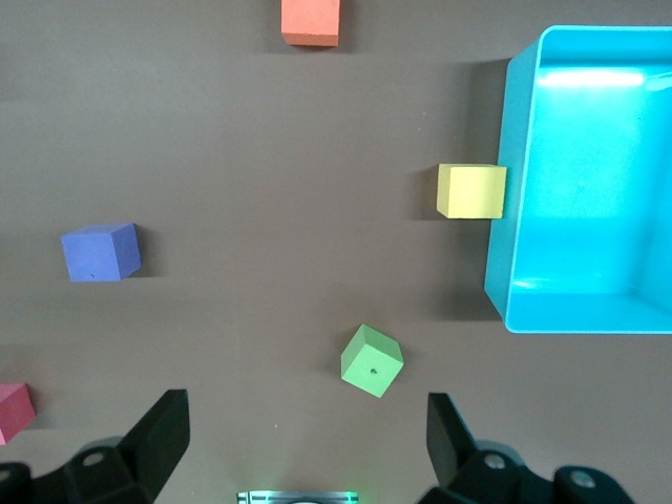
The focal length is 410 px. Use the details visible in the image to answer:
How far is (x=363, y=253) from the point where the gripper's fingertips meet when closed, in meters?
0.393

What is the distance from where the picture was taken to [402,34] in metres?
0.476

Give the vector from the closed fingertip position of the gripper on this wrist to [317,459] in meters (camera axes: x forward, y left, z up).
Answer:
(0.477, 0.023, -0.267)

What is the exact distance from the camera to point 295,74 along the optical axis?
489 millimetres

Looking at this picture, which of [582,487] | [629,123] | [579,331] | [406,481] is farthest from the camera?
[406,481]

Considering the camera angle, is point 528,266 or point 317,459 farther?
point 317,459

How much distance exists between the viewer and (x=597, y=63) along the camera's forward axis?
48.0cm

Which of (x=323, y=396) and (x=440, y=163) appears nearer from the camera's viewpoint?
(x=440, y=163)

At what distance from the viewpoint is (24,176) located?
0.522 metres

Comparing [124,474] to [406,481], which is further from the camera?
[406,481]

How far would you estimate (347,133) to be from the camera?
507mm

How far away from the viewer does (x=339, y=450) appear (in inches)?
25.07

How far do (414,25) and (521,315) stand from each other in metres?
0.371

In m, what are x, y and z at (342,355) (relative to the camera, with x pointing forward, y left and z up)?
(0.584, -0.006, -0.146)

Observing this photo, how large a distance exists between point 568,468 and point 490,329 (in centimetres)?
51.1

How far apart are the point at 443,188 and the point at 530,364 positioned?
0.306 meters

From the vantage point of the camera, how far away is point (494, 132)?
506 mm

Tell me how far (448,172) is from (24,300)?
602 mm

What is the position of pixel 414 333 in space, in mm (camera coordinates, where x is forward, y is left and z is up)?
(582, -108, -114)

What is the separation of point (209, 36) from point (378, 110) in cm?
21.9

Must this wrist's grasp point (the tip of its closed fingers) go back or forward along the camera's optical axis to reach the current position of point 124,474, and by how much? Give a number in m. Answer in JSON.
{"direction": "back", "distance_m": 0.061}

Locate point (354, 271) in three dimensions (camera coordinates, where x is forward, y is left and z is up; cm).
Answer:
(55.7, -2.1, -2.4)

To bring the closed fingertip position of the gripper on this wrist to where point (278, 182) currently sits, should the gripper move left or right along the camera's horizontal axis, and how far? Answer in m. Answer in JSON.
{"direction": "left", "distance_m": 0.066}

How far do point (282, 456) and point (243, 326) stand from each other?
0.231 metres

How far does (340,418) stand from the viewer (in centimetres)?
62.0

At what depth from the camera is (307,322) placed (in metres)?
0.577

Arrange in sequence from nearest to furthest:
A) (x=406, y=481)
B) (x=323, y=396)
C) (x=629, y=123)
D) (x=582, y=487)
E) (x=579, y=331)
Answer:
(x=582, y=487), (x=579, y=331), (x=629, y=123), (x=323, y=396), (x=406, y=481)
